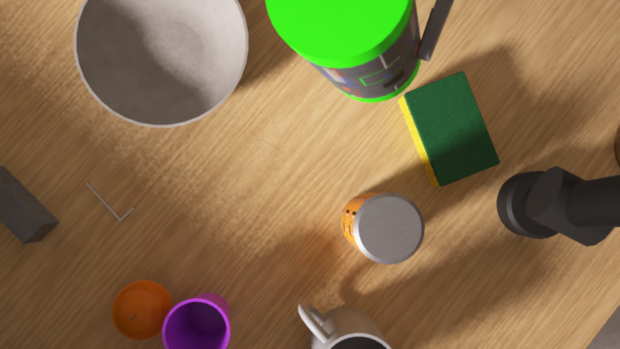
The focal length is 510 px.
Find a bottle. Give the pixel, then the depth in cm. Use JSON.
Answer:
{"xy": [353, 42], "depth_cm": 19.8}

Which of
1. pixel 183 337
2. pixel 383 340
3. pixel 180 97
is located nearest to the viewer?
pixel 383 340

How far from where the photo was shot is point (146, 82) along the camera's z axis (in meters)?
0.580

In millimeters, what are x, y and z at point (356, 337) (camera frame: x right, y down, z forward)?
(53, 184, 579)

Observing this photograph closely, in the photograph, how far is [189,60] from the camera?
1.915 ft

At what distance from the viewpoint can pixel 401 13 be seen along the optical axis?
19.4cm

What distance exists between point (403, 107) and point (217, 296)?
0.967 feet

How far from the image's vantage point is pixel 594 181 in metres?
0.449

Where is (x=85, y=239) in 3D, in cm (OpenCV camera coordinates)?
(-25.1, 7.2, 57.6)

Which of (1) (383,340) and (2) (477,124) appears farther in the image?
(2) (477,124)

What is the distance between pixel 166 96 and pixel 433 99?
0.297m

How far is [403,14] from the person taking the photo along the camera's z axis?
0.642 ft

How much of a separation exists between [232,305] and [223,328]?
3.0 cm

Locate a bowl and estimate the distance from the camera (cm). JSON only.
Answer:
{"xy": [160, 57], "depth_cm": 58.3}

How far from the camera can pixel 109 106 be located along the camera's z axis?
21.13 inches

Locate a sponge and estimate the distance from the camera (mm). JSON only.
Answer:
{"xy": [448, 129], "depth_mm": 559}

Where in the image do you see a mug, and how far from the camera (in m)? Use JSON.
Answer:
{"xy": [342, 329], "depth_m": 0.493}

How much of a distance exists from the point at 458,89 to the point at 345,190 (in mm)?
167

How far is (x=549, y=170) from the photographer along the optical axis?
0.513 metres

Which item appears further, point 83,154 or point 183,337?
point 83,154

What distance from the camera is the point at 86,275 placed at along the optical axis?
1.883ft
